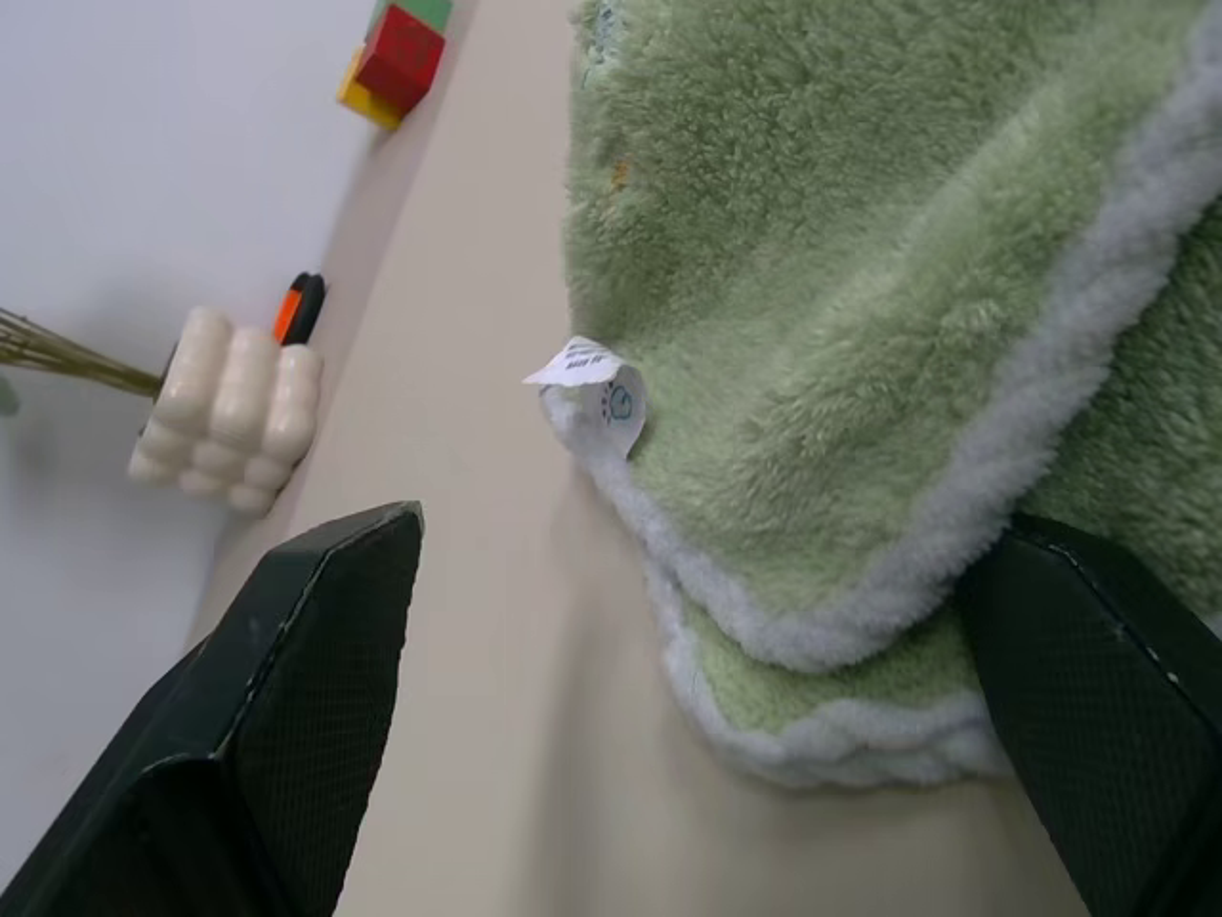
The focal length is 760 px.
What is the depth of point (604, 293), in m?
0.136
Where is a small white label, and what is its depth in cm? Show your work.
Position in the image: (596, 392)
Edge pixels: (583, 408), (620, 358)
Size in pixels = √((620 - 583)² + (408 - 358)²) = 62 px
Actual size ≈ 1.1 cm
Distance from the camera = focal length × actual size / size in pixels = 760 × 1.1 / 62 = 13.5 cm
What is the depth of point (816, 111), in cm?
9.5
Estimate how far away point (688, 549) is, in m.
0.111
